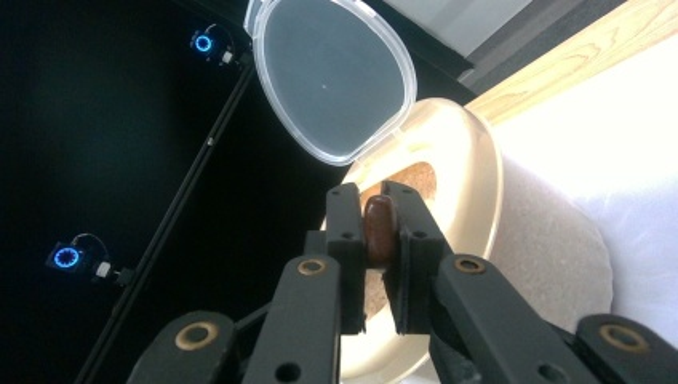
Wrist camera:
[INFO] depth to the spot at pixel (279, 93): 0.310m
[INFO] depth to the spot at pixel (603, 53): 0.340m
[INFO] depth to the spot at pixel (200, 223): 1.172m
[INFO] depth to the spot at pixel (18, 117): 1.015m
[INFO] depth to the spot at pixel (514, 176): 0.194m
